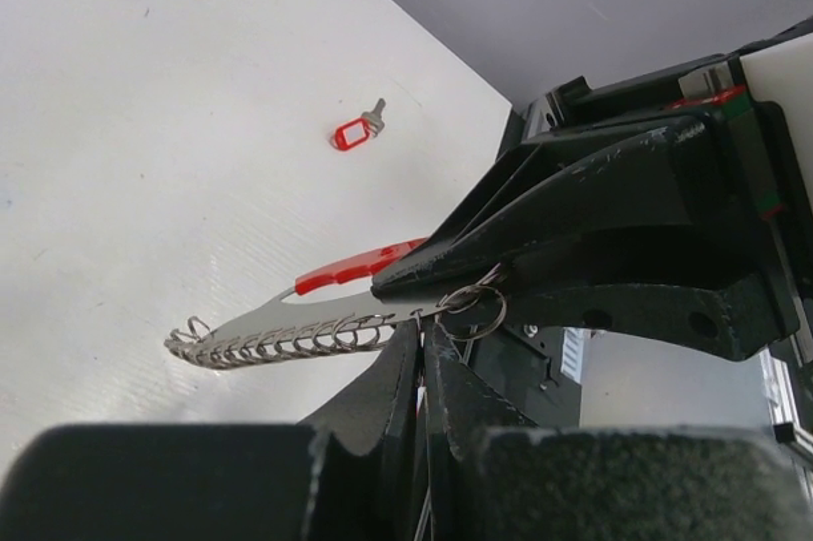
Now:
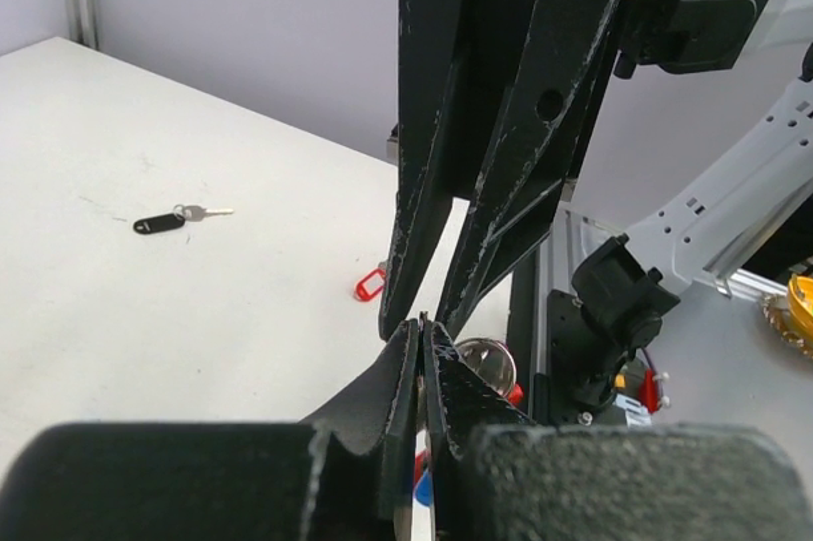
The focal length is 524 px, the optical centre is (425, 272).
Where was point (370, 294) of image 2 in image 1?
[349, 144]
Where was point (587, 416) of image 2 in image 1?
[534, 329]
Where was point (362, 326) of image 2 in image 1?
[336, 178]
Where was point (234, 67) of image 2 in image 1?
out of view
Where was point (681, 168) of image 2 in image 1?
hidden
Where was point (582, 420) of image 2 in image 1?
[526, 330]
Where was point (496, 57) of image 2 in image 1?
moved
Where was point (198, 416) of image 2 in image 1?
[136, 228]
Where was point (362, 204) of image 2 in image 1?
[356, 38]
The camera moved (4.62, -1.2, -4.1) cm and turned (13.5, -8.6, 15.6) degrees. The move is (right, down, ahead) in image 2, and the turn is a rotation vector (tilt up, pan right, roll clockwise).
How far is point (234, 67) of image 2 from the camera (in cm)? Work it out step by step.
Match in image 1: out of view, so can't triangulate
Depth ~ 75.8 cm
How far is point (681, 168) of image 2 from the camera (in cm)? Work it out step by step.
Match in image 1: hidden, so can't triangulate
Depth ~ 73.3 cm
